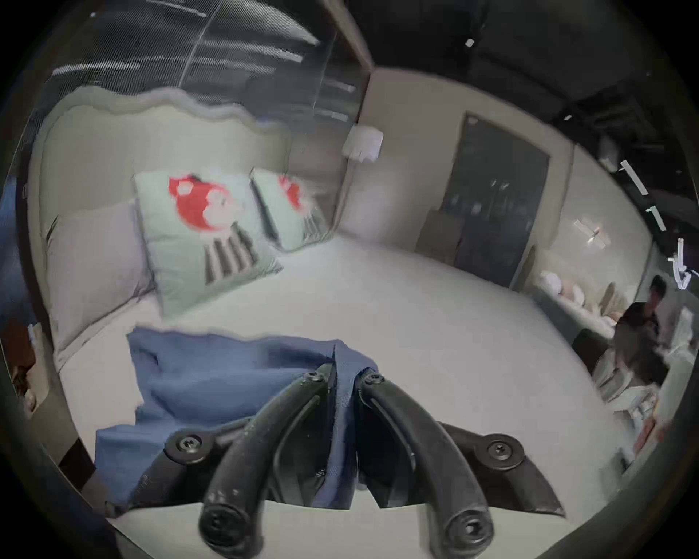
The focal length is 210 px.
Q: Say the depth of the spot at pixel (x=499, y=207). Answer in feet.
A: 7 ft.
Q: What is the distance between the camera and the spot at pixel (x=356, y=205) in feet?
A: 9 ft.
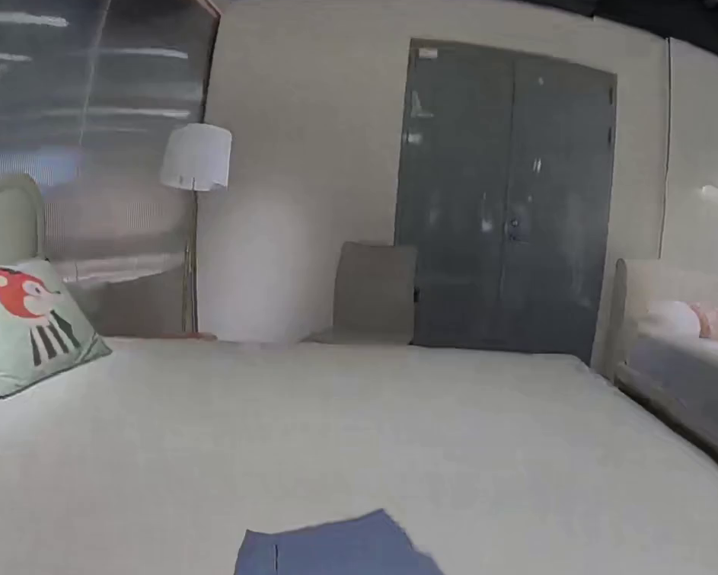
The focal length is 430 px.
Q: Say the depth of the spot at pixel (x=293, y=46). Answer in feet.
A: 9 ft.
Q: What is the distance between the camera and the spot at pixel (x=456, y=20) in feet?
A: 9 ft.
